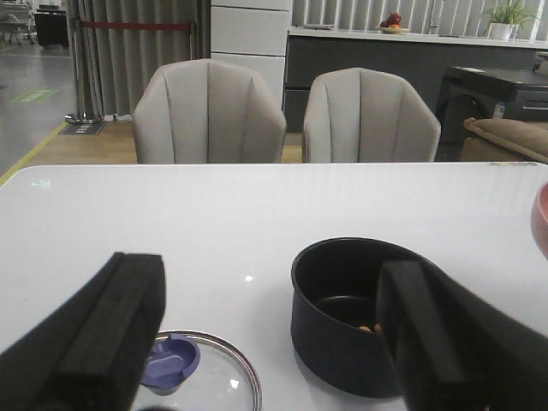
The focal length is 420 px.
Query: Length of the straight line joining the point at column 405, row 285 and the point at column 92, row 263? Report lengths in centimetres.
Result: 57.3 cm
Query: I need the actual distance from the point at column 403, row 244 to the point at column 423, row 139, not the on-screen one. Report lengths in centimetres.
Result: 82.7 cm
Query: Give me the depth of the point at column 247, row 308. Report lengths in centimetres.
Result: 51.8 cm
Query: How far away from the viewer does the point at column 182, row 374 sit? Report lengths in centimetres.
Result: 35.7 cm
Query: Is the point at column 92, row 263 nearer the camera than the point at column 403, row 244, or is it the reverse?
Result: the point at column 92, row 263
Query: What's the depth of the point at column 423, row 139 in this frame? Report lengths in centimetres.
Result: 142.2 cm
